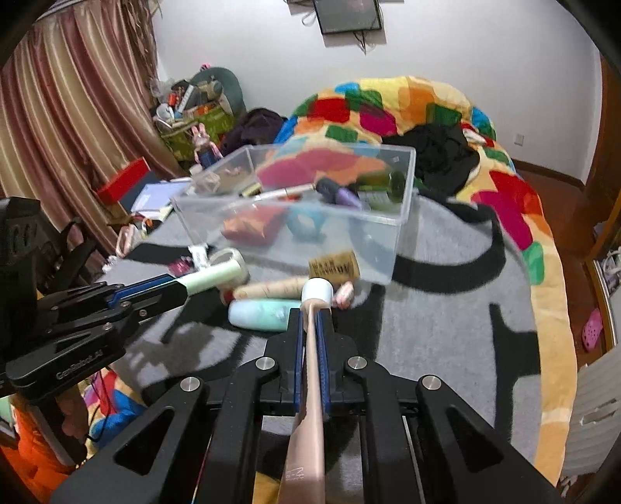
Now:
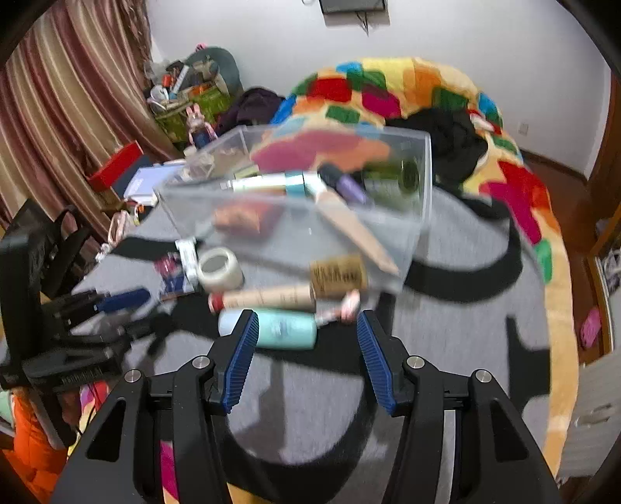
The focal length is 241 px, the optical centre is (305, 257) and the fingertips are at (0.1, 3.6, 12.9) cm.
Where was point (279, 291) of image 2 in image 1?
[282, 283]
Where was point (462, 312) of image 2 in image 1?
[447, 301]
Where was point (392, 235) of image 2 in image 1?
[380, 235]
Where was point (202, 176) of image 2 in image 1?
[208, 193]
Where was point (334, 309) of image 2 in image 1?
[331, 298]
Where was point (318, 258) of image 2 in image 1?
[316, 256]
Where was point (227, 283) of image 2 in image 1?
[236, 278]
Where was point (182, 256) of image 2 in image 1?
[194, 258]
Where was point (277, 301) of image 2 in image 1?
[281, 291]
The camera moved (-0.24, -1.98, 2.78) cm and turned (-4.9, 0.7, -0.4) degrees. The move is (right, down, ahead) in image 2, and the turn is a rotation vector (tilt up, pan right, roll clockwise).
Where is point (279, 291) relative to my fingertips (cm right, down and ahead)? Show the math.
Match in image 1: (282, 283)
Lens distortion: small
Without the rotation = (282, 283) rotated by (4.9, -0.7, 0.4) degrees = (279, 262)
Parallax in y = 262 - 291 = -29 px
Pixels from centre = 262 - 257 = 5 px
Depth = (focal length · move down - pixels from centre · move ahead) / parallax = (241 · (-1.98) - 5 · 2.78) / (-29) = (-477.18 - 13.9) / (-29) = -491.08 / (-29) = 16.9 cm
Right of the camera = (x - centre x) · depth / focal length = (279 - 305) · 16.9 / 241 = -1.8 cm
Down from the camera = (y - centre y) · depth / focal length = (291 - 257) · 16.9 / 241 = 2.4 cm
Offset = (right, down, depth) - fingertips = (-1.8, 2.4, 16.9) - (0.1, 3.6, 12.9) = (-1.9, -1.2, 4.0) cm
Between the fingers? no
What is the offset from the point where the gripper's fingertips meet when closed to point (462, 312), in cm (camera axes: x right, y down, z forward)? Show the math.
Match in image 1: (447, 301)
Lens distortion: too large to triangulate
Depth ≈ 15.3 cm
Right of the camera ≈ 12.1 cm
Down from the camera ≈ 4.3 cm
Offset = (right, down, depth) - fingertips = (12.1, 4.3, 15.3) - (0.1, 3.6, 12.9) = (12.0, 0.7, 2.4) cm
Between the fingers? no
